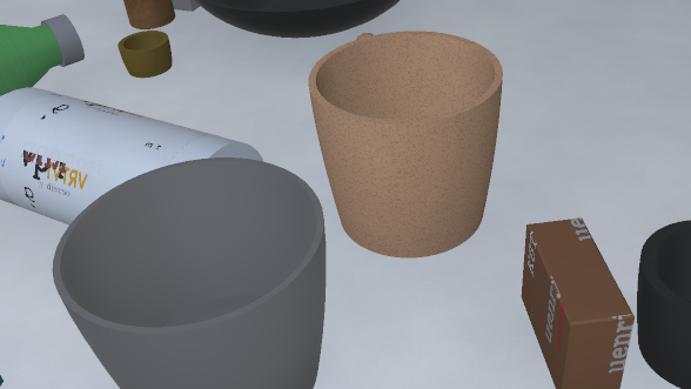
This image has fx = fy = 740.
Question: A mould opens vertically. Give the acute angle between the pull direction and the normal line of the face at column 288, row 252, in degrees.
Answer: 82°

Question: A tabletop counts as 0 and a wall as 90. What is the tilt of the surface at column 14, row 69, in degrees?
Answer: 85°

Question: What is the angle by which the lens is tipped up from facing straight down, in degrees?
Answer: 53°

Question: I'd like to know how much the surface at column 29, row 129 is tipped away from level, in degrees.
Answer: 29°

